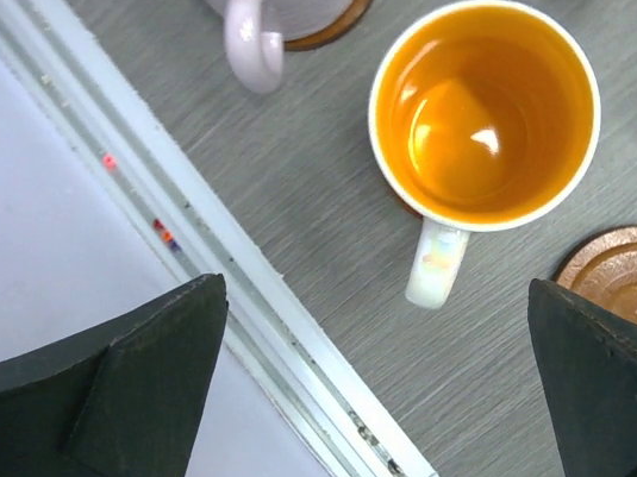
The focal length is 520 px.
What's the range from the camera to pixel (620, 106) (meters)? 0.287
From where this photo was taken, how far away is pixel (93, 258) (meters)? 0.353
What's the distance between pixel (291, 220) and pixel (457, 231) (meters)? 0.159
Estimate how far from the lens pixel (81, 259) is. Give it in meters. 0.344
